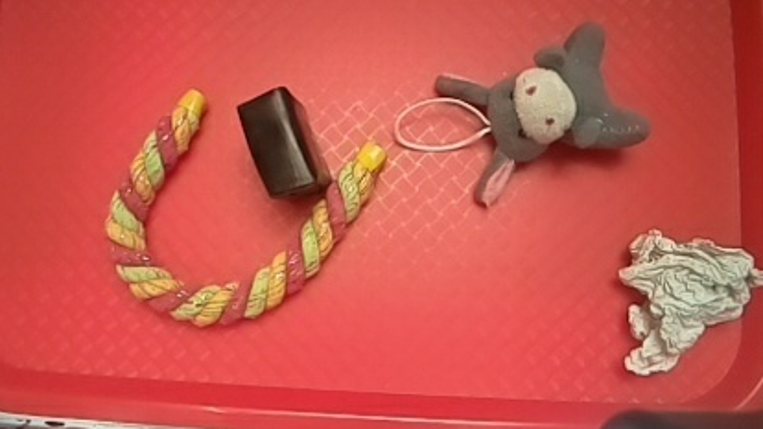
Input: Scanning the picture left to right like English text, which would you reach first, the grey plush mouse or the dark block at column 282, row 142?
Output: the dark block
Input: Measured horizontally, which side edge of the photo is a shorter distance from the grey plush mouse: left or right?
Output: right
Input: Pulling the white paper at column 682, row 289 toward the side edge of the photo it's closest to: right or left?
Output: right
